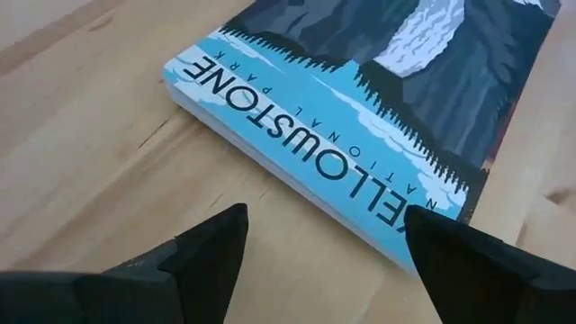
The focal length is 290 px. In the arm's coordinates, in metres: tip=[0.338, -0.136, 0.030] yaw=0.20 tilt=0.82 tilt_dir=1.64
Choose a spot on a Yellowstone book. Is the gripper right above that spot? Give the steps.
Yellowstone book: pixel (378, 117)
Going straight down, the gripper lands at: (301, 237)
Offset right in the picture ≈ 0.037 m
Offset up in the picture ≈ 0.058 m
Picture right, in the arm's axes = (cos(yaw), sin(yaw)) = (cos(0.20), sin(0.20)) = (0.980, 0.199)
Picture up, in the arm's axes = (-sin(yaw), cos(yaw)) = (-0.199, 0.980)
Move = offset right × picture right + offset up × picture up = 0.037 × (0.980, 0.199) + 0.058 × (-0.199, 0.980) = (0.025, 0.064) m
Goal = tip + move = (0.338, -0.136) + (0.025, 0.064) = (0.363, -0.072) m
Distance to move = √(0.025² + 0.064²) = 0.069 m
Lined up (within 0.02 m)? 0.069 ≥ 0.02, so no
